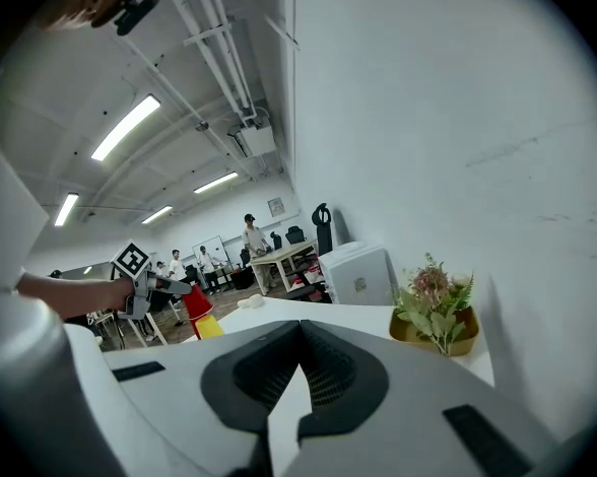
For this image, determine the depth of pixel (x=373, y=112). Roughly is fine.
Around 0.4 metres
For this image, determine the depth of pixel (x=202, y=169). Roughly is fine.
Around 3.7 metres
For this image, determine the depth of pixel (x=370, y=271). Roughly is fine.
Around 0.7 metres
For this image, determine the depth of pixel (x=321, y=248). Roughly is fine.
Around 1.3 metres
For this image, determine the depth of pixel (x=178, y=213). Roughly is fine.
Around 4.8 metres
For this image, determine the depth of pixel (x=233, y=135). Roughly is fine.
Around 2.3 metres
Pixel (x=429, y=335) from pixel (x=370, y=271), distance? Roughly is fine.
Around 0.5 metres
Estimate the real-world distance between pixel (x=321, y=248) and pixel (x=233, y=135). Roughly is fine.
Around 2.5 metres
